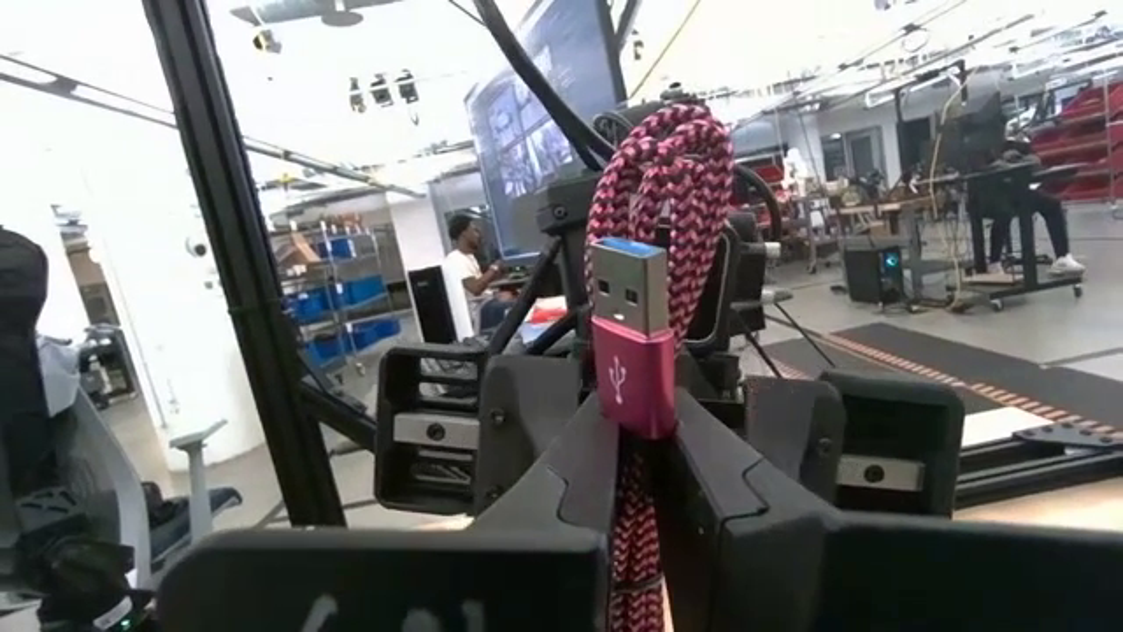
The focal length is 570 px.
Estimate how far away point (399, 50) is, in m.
4.284
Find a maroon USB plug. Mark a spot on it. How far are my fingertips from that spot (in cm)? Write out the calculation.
Where the fingertips would meet: at (624, 413), depth ≈ 10.9 cm
Maroon USB plug: at (634, 334), depth ≈ 9.0 cm
Forward = object depth − fingertip depth = 9.0 − 10.9 = -1.9 cm
Right of the fingertips ≈ 0.0 cm
Down from the fingertips ≈ -1.6 cm
Distance = √(forward² + right² + down²) = √((-1.9)² + 0.0² + (-1.6)²) = 2.5 cm
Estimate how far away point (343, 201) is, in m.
4.901
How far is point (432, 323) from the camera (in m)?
1.825
